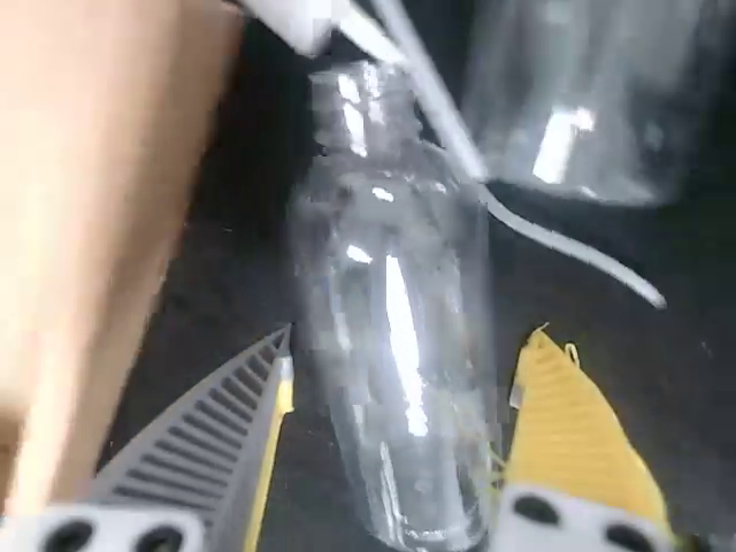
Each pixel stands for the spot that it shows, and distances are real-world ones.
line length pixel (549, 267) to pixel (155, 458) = 0.127 metres
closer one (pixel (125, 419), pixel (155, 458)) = pixel (155, 458)
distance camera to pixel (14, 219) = 0.180 metres
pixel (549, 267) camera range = 0.166 metres
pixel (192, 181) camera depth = 0.169 metres
